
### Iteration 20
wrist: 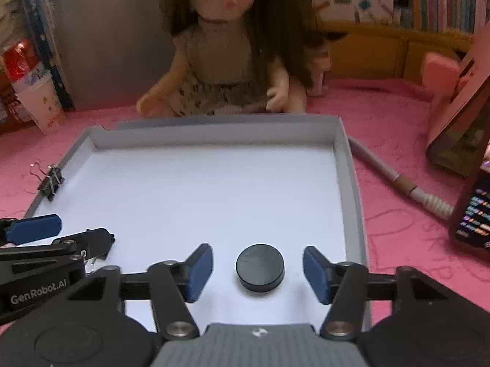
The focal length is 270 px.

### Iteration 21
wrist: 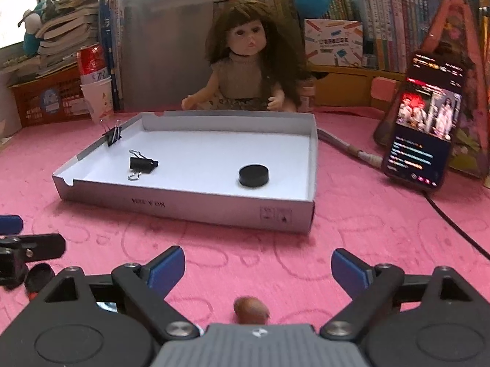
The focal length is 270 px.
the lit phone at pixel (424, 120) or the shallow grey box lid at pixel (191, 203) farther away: lit phone
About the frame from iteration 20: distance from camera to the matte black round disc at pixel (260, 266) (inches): 7.1
